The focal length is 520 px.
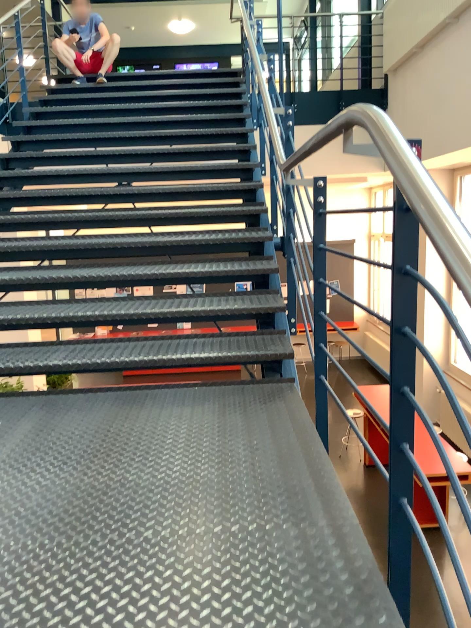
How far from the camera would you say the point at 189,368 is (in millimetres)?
2502

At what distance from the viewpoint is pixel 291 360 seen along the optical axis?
2473 millimetres

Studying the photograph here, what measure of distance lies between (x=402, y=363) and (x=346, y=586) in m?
0.49

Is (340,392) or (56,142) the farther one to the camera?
(56,142)

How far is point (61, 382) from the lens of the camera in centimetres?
247

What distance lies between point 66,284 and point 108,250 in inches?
14.7

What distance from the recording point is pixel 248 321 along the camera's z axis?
2844 mm

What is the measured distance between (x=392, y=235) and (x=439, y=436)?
43cm

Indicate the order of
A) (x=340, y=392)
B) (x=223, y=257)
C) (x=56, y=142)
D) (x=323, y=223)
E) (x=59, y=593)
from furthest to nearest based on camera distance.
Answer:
1. (x=56, y=142)
2. (x=223, y=257)
3. (x=323, y=223)
4. (x=340, y=392)
5. (x=59, y=593)

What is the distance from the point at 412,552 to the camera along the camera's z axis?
3.84 feet

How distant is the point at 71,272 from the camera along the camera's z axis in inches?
121

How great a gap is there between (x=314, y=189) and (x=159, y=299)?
1209 mm

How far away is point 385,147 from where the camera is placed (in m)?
0.84

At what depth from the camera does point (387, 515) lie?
4.18 ft

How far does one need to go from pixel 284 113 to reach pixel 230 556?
111 inches

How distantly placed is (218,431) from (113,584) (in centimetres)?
85

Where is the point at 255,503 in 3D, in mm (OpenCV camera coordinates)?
(58, 545, 1458)

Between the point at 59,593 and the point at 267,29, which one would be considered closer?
the point at 59,593

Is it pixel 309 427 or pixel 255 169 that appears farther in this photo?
pixel 255 169

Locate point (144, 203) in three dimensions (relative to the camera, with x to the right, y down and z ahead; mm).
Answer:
(-644, -742, 3756)

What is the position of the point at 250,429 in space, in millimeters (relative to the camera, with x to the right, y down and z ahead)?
(60, 463, 1982)

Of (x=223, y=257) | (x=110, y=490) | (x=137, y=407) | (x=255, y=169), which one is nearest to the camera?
(x=110, y=490)

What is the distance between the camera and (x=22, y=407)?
2.31 m
